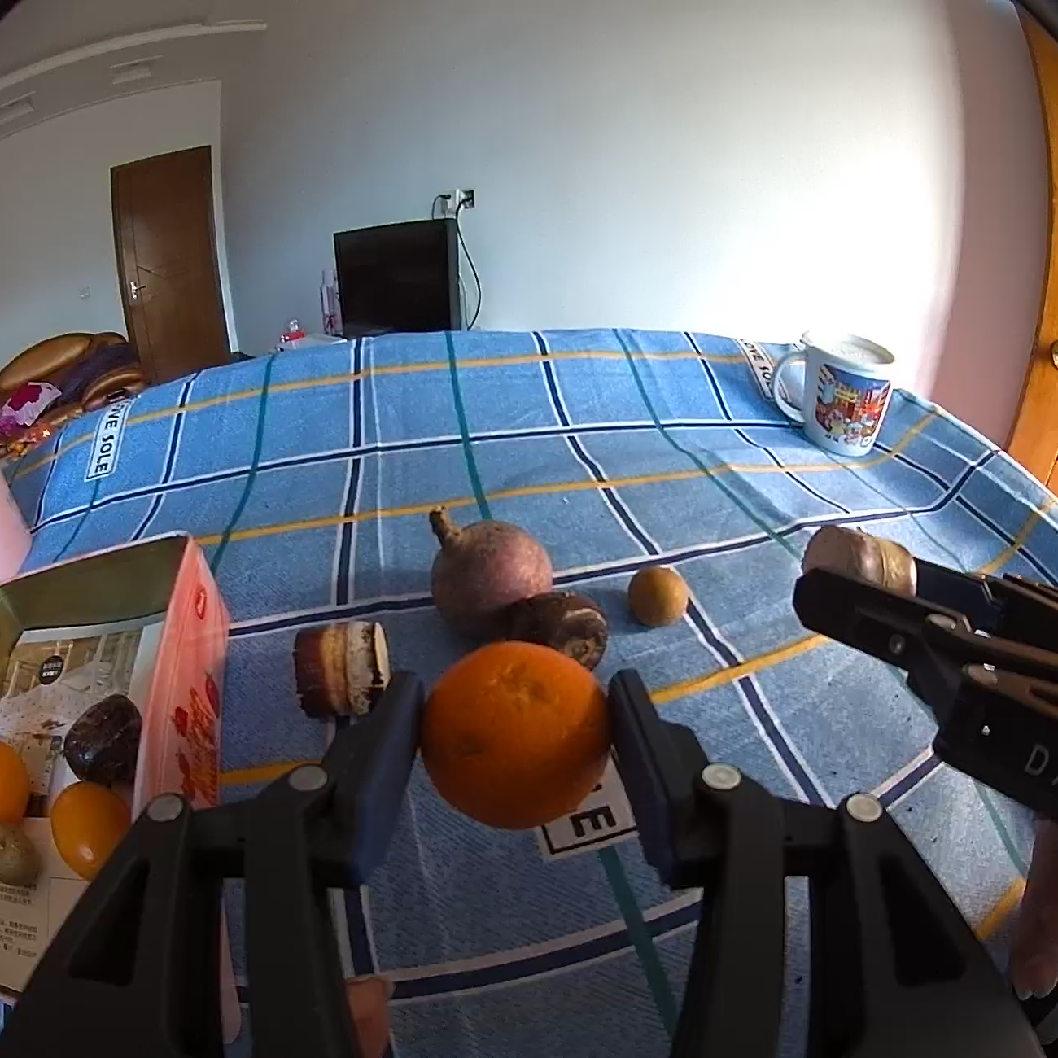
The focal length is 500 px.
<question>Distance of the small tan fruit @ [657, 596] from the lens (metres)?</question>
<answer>Looks like 0.201 metres.</answer>
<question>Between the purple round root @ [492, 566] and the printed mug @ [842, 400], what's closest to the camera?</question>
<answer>The purple round root, it seems.</answer>
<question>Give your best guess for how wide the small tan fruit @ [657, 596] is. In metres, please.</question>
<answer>Something like 0.028 metres.</answer>
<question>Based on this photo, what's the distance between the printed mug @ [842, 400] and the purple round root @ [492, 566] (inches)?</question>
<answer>Somewhere around 14.1 inches.</answer>
